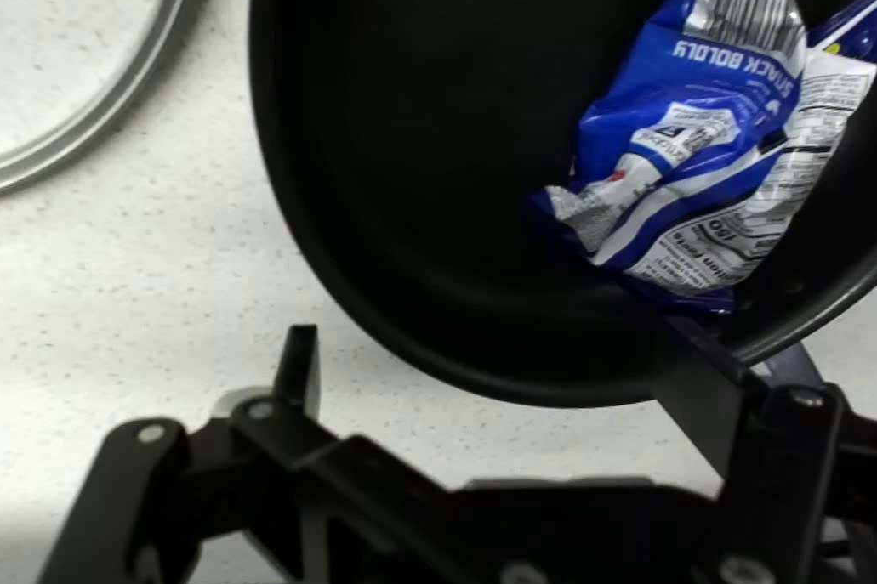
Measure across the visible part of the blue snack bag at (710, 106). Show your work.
True span: about 8.4 cm
Edge pixels: (629, 55), (818, 174)
Span in pixels = sqrt((818 - 629)^2 + (174 - 55)^2) = 223 px
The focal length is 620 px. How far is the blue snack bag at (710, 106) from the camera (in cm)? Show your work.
Distance from the camera = focal length * true span / span in pixels = 620 * 8.4 / 223 = 23.4 cm
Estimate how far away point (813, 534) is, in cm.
7.5
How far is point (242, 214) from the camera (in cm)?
27.3
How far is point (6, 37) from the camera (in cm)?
22.8
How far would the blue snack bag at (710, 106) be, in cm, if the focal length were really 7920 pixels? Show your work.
Distance from the camera = focal length * true span / span in pixels = 7920 * 8.4 / 223 = 298.3 cm
